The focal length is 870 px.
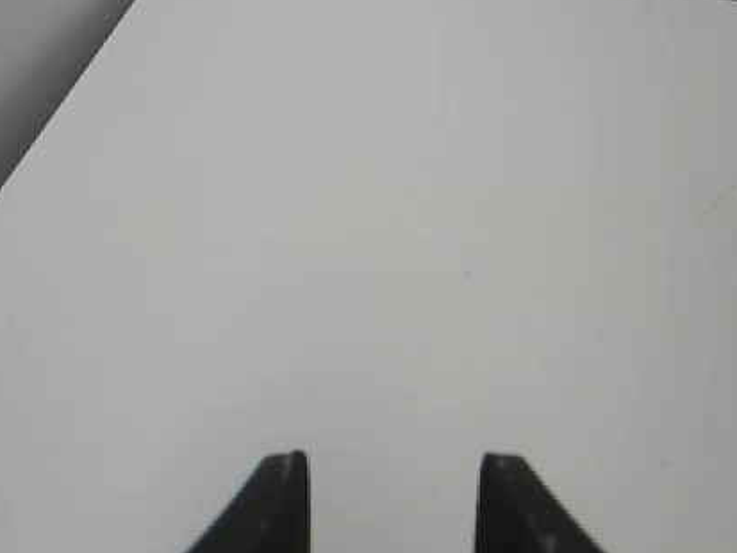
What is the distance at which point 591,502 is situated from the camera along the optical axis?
0.37 metres

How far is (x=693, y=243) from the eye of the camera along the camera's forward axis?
18.95 inches

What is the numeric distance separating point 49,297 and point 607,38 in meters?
0.42

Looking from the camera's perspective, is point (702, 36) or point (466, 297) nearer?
point (466, 297)

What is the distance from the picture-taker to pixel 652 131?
55.2 cm

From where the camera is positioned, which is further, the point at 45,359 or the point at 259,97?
the point at 259,97

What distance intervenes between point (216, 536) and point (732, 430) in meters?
0.35

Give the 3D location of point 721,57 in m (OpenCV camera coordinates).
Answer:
(0.248, -0.153, 0.617)

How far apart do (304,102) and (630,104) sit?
0.21m

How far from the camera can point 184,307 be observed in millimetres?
426

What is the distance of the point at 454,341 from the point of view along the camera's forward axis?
422 millimetres

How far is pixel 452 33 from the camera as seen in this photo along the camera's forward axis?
0.62 metres

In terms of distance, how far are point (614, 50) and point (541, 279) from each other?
0.789 feet

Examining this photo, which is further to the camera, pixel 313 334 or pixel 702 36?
pixel 702 36

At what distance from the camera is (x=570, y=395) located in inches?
15.87

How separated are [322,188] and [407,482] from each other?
191 mm

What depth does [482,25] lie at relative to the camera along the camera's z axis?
0.63 m

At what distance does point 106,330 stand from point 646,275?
27.6 cm

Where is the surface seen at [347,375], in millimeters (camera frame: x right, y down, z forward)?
(-10, 46, 404)

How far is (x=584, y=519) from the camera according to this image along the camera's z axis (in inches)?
14.17

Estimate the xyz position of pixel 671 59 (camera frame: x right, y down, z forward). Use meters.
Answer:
(0.211, -0.150, 0.611)
